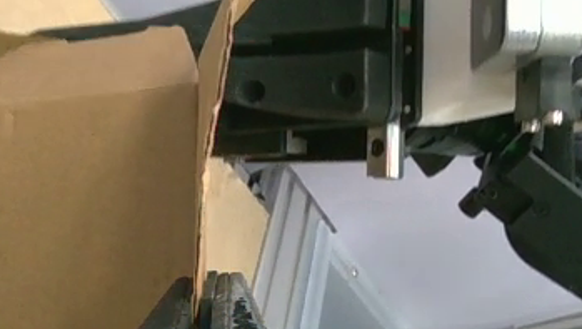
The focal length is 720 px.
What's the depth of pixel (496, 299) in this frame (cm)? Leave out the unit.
75.8
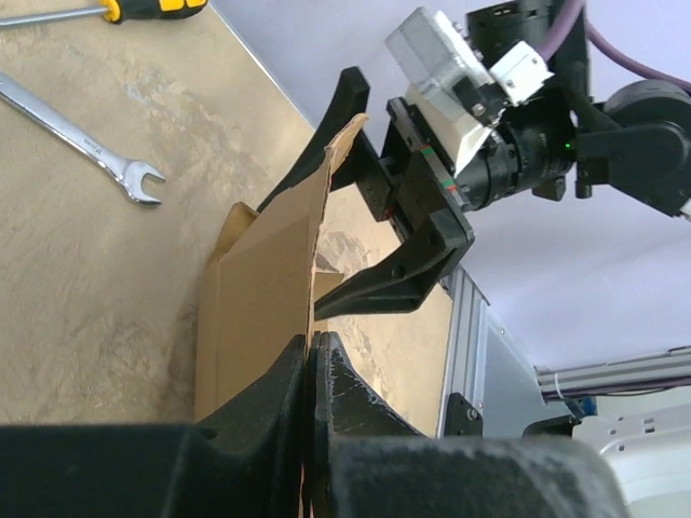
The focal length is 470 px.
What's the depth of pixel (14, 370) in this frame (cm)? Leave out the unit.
23.7
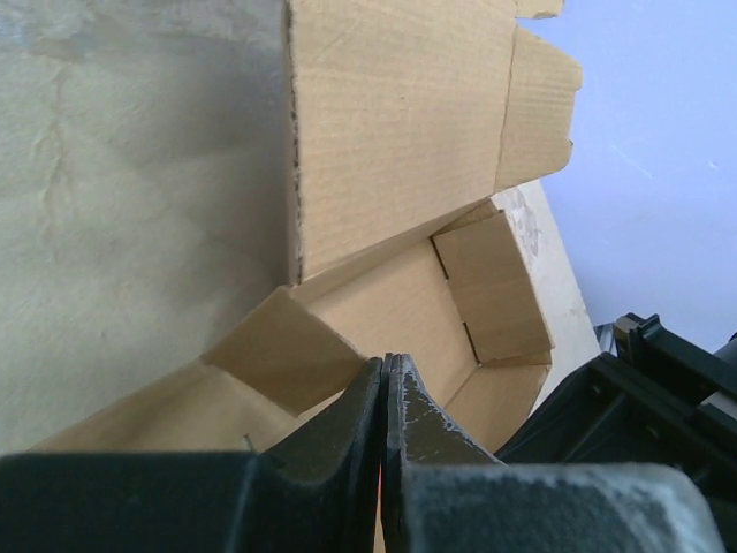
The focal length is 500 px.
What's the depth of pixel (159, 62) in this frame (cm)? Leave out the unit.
18.5
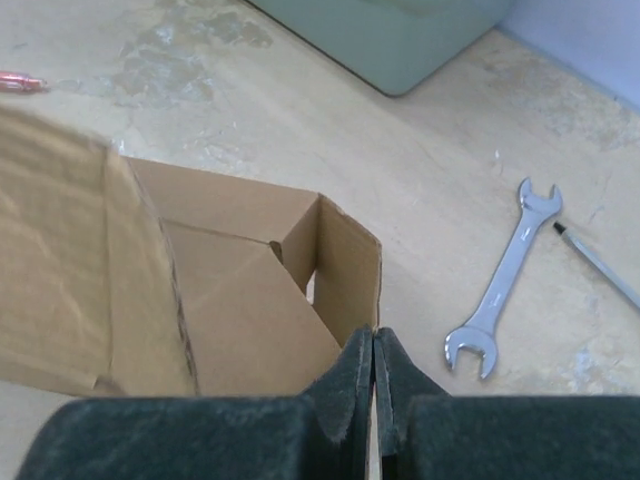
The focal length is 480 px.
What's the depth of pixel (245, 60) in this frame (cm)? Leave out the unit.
41.7
